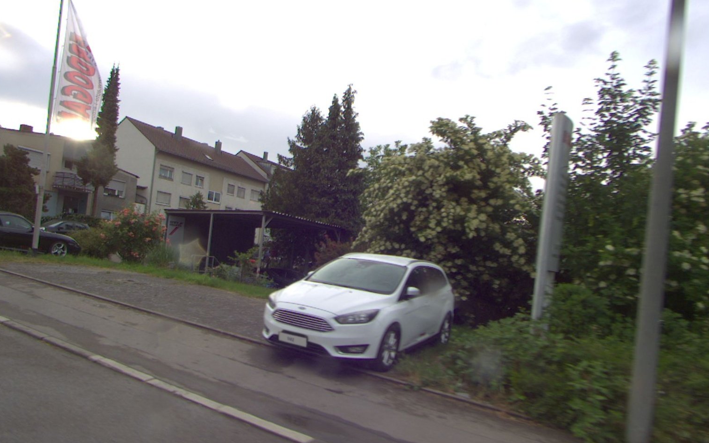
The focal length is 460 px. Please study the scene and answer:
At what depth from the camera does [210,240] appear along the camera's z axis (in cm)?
2447

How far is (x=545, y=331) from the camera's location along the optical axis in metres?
6.59

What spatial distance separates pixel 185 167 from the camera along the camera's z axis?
49627mm

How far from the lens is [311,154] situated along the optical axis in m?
30.1

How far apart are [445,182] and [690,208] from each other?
4.46 metres

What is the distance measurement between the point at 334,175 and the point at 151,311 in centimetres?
2240

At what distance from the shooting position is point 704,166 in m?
8.48

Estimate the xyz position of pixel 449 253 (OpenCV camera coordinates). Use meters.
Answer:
(2.25, 0.75, 11.10)

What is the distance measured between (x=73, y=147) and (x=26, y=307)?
32.5m

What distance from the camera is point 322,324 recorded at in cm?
558

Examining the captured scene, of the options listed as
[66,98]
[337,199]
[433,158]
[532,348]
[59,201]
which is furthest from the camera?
[59,201]

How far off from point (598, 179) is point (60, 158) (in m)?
36.4

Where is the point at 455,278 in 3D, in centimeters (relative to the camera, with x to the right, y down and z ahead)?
(252, 138, 1165)

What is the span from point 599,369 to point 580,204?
5.07m

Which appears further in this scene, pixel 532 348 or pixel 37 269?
pixel 37 269

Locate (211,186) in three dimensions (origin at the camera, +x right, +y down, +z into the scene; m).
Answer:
(-16.73, -3.97, 53.07)

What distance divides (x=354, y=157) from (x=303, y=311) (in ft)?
85.2

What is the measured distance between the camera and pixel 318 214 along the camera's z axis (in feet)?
98.5

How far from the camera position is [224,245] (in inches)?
1199

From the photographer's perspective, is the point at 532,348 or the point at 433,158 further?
the point at 433,158

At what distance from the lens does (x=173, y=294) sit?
10119mm

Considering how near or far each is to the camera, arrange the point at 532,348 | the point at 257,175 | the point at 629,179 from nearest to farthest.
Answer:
the point at 532,348
the point at 629,179
the point at 257,175

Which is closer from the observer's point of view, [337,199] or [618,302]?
[618,302]
